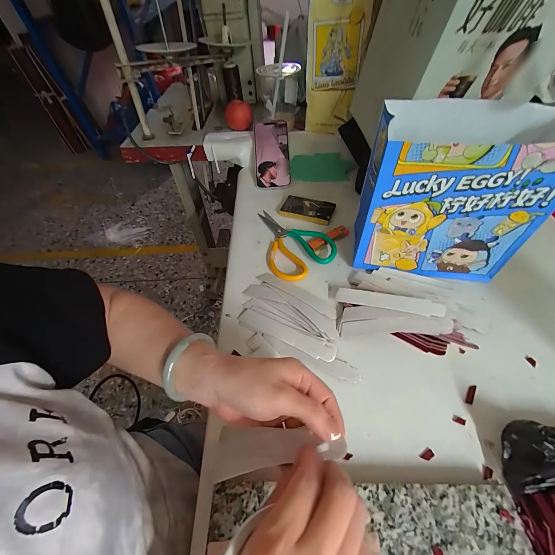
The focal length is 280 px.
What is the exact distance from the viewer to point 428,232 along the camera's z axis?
37.5 centimetres

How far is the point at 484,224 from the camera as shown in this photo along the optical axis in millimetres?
354

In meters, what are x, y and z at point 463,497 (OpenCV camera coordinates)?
(0.172, 0.203, 0.255)

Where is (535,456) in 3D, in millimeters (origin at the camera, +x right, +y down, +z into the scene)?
(245, 170, 261)

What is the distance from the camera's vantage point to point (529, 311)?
1.281ft

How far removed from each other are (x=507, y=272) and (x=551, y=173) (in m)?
0.186

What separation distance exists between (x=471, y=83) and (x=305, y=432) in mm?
455

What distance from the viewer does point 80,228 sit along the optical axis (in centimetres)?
175.5

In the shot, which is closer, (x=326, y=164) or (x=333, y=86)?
(x=333, y=86)

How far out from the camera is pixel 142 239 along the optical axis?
165.0 cm

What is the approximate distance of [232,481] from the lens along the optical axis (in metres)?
0.273

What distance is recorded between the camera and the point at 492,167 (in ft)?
0.955

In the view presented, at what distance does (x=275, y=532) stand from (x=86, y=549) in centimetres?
11.9

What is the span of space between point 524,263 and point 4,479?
2.042ft

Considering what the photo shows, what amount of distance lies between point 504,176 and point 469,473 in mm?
314

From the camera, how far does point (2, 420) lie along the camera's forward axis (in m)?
0.172

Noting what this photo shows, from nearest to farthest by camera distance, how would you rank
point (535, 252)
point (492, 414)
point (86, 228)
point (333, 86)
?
point (492, 414), point (535, 252), point (333, 86), point (86, 228)

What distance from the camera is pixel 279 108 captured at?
689 mm

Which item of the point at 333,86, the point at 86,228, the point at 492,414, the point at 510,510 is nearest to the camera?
the point at 510,510

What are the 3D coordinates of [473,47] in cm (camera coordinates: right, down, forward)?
(22.1, -26.0, 31.1)

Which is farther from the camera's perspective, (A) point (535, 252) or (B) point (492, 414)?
(A) point (535, 252)

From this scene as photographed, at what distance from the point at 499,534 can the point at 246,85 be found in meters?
0.937
